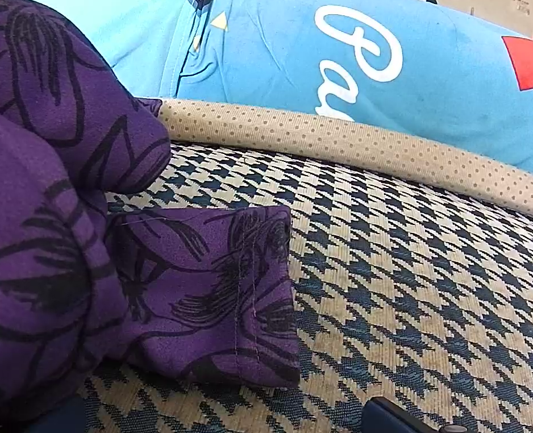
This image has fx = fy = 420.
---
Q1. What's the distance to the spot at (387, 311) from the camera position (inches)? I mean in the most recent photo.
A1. ~7.7 inches

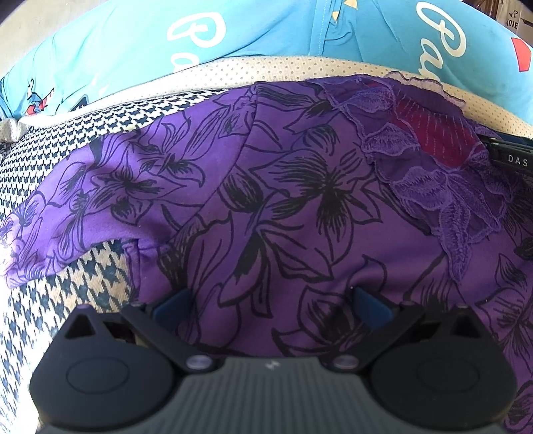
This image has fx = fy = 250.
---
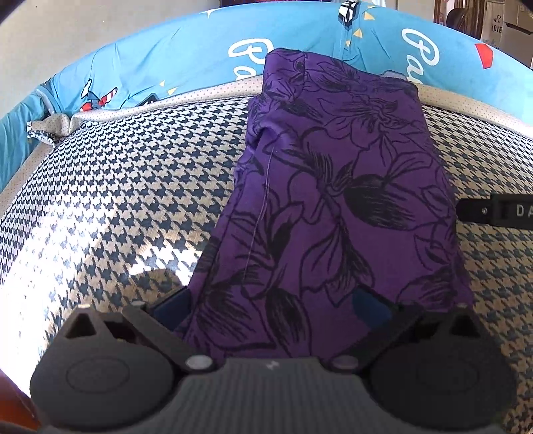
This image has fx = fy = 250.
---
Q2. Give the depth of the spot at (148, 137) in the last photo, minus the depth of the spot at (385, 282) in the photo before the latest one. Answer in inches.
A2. 8.3 inches

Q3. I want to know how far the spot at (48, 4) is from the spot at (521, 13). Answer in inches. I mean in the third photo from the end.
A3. ~169.7 inches

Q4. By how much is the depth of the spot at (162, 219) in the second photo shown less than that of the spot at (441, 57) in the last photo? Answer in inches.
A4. 6.0 inches

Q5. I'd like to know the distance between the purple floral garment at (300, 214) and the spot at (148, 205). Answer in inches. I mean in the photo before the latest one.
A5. ~4.2 inches

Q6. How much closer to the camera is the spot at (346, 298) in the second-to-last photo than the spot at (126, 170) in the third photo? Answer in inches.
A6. 6.6 inches

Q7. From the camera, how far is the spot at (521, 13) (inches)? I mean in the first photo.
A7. ~126.4 inches

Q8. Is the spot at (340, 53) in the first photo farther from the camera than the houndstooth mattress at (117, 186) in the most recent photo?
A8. yes

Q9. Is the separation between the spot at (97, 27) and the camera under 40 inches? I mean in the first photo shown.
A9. yes

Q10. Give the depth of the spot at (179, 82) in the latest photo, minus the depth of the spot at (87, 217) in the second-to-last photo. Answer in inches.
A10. 9.7 inches

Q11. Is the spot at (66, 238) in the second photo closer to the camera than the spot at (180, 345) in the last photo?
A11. no

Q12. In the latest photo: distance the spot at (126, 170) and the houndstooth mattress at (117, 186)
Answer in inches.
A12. ~1.2 inches

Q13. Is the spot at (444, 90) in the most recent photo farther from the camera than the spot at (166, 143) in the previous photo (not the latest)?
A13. yes

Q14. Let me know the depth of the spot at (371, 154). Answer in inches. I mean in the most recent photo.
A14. ~8.9 inches

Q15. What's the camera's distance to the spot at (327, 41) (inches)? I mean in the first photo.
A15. ~14.7 inches

